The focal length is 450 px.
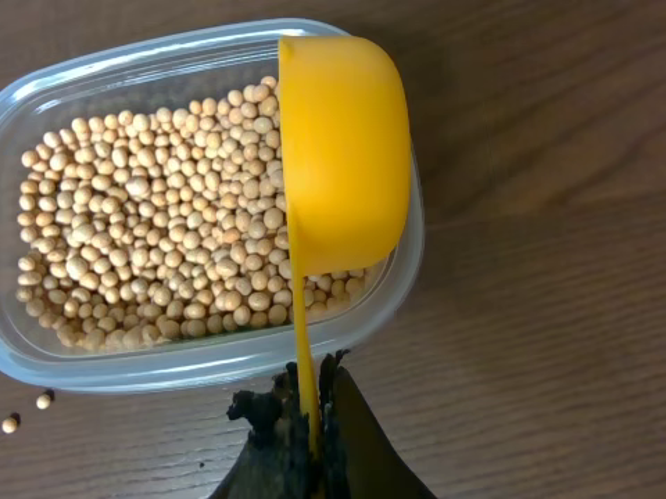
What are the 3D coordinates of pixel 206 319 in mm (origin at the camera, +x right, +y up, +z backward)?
(-46, -25, -159)

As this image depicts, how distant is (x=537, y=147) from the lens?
0.724 ft

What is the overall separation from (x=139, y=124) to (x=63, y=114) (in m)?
0.028

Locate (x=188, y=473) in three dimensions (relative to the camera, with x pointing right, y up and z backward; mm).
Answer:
(-67, -103, -202)

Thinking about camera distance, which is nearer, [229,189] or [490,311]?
[229,189]

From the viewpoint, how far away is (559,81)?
8.88 inches

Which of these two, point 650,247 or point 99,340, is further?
point 650,247

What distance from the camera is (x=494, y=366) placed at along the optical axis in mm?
206

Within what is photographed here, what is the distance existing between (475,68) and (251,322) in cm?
16.8

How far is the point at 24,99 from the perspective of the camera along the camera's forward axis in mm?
155

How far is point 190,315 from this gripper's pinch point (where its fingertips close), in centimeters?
7.8

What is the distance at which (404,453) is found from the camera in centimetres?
20.1

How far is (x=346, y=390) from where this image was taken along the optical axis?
0.081 m

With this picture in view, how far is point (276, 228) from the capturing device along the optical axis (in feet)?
0.547

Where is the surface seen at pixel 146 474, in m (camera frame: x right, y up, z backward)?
(-0.087, -0.105, -0.203)

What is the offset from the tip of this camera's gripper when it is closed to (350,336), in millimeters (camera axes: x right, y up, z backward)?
(12, 8, -45)

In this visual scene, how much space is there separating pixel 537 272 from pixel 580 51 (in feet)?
0.368

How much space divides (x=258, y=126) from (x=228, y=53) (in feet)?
0.094

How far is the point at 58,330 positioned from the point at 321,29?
0.145 metres

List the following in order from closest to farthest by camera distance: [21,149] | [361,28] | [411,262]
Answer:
[411,262]
[21,149]
[361,28]

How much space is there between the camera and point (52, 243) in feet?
0.536

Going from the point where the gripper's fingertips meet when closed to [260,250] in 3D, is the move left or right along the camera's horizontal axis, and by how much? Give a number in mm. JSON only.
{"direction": "left", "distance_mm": 20}

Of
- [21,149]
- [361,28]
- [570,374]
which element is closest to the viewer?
[21,149]

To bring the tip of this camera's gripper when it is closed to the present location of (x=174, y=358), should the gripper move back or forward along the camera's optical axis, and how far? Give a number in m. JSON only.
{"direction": "forward", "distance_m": 0.048}

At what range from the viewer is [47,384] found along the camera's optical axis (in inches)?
5.37

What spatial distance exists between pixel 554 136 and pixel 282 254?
0.147 meters
